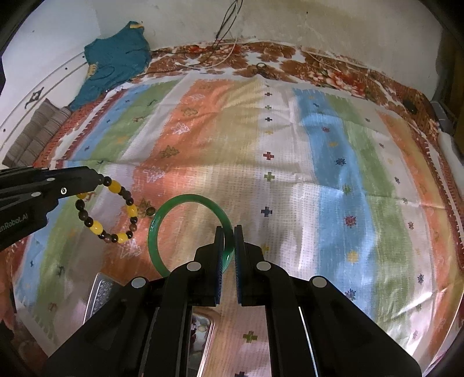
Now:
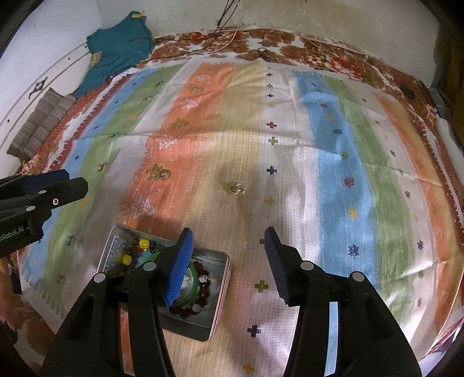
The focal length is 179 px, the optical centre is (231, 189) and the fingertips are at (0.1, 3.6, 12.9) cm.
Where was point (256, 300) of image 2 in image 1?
[244, 349]
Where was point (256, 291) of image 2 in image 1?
[244, 341]
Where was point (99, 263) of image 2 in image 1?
[88, 301]
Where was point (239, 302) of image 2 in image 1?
[227, 350]
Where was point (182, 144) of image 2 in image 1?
[170, 178]
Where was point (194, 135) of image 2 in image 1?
[183, 168]
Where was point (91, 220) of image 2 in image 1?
[79, 254]
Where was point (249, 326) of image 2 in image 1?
[236, 372]
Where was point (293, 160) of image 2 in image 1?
[291, 200]
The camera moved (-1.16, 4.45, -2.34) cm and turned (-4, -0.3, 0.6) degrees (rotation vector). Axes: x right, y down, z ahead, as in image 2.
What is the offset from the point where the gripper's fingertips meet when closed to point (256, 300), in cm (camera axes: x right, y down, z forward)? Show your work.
In image 1: (244, 349)
Lens distortion: too large to triangulate
Depth by eye ≈ 17.8 cm
Right of the camera ≈ 2.9 cm
Down from the camera ≈ 12.9 cm
Offset = (right, down, depth) − fingertips = (2.9, 12.9, 17.8) − (0.1, 3.6, 12.9) = (2.8, 9.3, 4.9) cm
Between the fingers? no
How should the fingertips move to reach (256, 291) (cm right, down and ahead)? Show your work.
In image 1: (244, 341)
Lens distortion: too large to triangulate
Depth by eye ≈ 18.5 cm
Right of the camera ≈ 2.9 cm
Down from the camera ≈ 12.0 cm
Offset = (right, down, depth) − fingertips = (2.9, 12.0, 18.5) − (0.1, 3.6, 12.9) = (2.8, 8.4, 5.6) cm
Between the fingers? no
